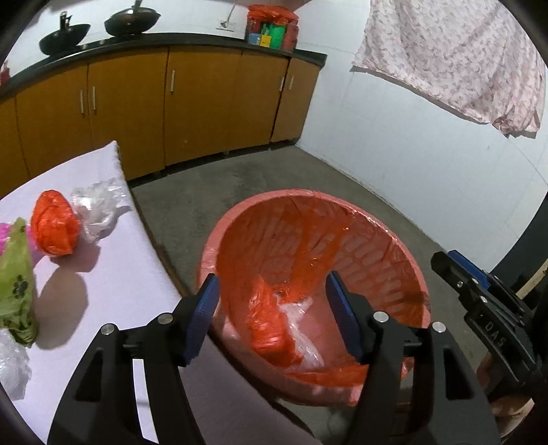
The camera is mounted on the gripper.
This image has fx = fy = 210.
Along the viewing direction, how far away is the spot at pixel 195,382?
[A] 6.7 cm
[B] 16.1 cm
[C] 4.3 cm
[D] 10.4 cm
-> D
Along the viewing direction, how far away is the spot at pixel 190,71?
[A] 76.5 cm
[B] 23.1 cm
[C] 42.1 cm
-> A
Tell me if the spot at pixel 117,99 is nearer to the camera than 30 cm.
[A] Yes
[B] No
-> B
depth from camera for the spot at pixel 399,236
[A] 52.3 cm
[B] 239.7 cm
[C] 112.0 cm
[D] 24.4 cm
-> C
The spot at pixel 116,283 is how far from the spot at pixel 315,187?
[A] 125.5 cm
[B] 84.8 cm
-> A
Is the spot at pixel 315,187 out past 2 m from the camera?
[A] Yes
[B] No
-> B
